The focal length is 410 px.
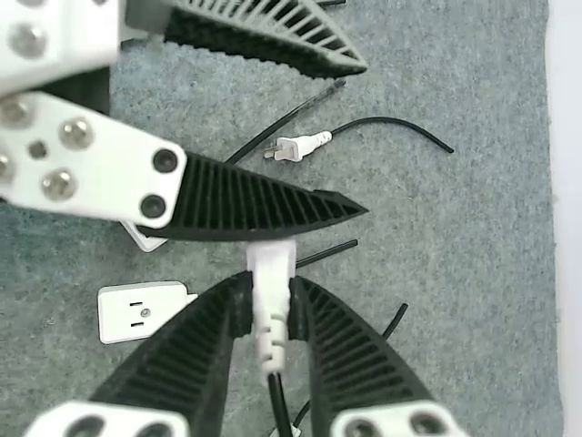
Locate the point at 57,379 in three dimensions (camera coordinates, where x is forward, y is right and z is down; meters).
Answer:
(0.238, -0.140, 0.093)

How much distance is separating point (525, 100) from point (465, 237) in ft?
0.495

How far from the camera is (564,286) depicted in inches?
16.25

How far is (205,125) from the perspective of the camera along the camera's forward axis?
0.879 feet

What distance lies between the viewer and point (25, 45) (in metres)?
0.073

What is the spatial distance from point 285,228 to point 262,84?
0.639ft

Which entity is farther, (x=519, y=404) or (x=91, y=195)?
(x=519, y=404)

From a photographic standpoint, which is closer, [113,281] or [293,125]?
[113,281]

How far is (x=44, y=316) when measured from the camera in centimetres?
23.5

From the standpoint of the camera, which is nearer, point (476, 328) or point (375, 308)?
point (375, 308)

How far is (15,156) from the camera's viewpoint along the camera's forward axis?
0.267 feet

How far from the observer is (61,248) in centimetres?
23.7

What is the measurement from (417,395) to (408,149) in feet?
0.898

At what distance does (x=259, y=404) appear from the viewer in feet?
0.937

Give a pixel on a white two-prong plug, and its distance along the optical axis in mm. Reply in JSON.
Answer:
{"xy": [271, 259], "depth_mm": 125}

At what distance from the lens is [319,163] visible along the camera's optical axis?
29.8 centimetres

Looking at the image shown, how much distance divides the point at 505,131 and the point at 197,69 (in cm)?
28.1

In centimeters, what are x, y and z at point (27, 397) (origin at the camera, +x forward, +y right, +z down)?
(23.2, -15.4, 10.1)
